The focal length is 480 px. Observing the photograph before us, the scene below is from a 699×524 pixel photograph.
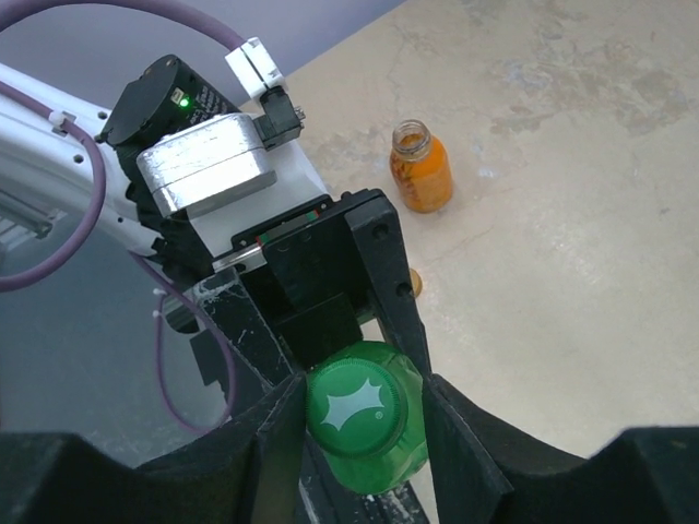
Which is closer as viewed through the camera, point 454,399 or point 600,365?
point 454,399

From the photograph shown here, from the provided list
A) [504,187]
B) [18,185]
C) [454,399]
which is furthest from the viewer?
[504,187]

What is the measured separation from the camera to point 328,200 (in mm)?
222

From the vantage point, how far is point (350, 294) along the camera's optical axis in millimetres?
249

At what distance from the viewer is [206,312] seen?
0.670 feet

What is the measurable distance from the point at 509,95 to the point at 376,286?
0.474m

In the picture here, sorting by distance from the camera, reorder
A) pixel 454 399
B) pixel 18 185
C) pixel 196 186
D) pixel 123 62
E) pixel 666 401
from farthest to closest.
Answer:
1. pixel 123 62
2. pixel 666 401
3. pixel 18 185
4. pixel 196 186
5. pixel 454 399

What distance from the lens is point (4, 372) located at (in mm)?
674

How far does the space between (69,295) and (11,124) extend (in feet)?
1.466

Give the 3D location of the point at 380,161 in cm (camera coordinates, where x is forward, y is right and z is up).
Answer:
(61.6, 4.1, 13.1)

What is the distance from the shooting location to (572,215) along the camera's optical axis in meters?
0.509

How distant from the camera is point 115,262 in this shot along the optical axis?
0.687 meters

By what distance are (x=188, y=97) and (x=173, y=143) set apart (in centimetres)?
8.6

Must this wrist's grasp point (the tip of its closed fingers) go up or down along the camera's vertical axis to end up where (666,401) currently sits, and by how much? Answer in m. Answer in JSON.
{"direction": "down", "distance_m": 0.090}

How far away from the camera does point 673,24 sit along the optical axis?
1.825 feet

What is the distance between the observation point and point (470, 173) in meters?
0.568

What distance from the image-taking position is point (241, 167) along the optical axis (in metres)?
0.167

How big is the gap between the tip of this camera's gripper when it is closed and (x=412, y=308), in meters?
0.084

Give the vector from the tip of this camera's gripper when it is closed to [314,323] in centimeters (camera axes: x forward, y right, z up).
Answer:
(10.4, -2.3, 0.5)

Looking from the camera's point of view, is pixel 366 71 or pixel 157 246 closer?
pixel 157 246

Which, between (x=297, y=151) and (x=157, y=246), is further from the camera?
(x=157, y=246)

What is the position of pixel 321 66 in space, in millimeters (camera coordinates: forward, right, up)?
(713, -41, 293)

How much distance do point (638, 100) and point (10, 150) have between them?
607 millimetres

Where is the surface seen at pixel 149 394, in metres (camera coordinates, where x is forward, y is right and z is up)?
(0.586, -0.244, -0.162)

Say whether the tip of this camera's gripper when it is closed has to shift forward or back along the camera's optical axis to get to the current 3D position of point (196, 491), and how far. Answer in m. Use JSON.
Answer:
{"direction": "back", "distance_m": 0.100}

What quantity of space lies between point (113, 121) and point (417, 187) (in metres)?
0.319

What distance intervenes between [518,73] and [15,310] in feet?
2.566
